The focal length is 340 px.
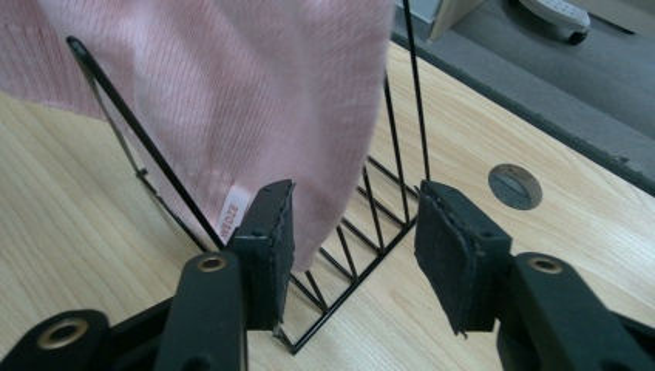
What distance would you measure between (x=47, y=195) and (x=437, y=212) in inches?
12.05

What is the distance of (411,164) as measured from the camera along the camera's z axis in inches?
12.09

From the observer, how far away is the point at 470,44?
54.11 inches

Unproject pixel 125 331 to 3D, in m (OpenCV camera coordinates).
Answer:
(-0.036, 0.026, 0.060)

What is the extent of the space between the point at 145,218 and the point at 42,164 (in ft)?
0.352

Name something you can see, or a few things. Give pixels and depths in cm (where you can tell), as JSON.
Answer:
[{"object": "rack", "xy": [371, 209], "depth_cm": 27.9}, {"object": "round cable port", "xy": [515, 186]}]

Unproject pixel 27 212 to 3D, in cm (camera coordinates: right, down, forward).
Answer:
(-23.0, 2.1, 25.5)

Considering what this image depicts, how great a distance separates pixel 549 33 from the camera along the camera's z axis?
145.0cm

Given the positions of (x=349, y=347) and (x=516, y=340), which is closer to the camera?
(x=516, y=340)

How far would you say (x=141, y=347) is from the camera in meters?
0.062

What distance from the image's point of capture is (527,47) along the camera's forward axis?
4.559 ft

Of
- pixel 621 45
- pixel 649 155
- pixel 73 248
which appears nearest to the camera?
pixel 73 248

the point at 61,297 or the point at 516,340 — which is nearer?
the point at 516,340

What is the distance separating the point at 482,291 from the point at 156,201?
259 millimetres

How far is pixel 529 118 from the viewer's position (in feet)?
3.861

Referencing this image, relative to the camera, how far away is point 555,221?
28.7 cm

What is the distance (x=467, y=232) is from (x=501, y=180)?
26.4 centimetres

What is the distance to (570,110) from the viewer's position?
1211 millimetres
